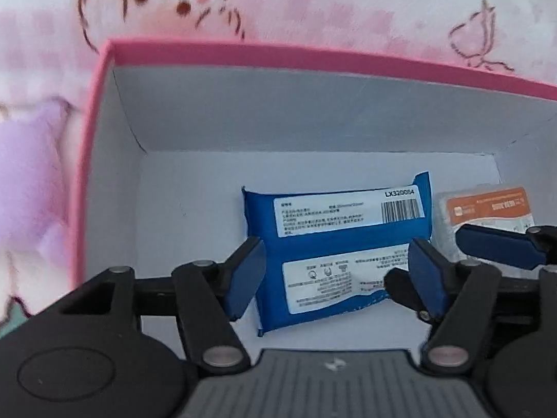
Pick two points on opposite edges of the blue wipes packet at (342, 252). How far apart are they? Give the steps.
Actual size ≈ 7.3 cm
Edge pixels: (337, 191), (348, 311)
Apparent size = √((348 - 337)² + (311 - 191)²) = 121 px
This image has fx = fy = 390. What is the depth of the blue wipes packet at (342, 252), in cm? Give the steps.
Distance = focal length · actual size / apparent size = 390 · 7.3 / 121 = 23.5 cm
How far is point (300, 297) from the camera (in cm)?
20.7
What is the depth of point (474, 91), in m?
0.203
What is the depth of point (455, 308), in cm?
7.4
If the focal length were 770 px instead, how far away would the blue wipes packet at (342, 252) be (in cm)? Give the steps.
Distance = focal length · actual size / apparent size = 770 · 7.3 / 121 = 46.5 cm
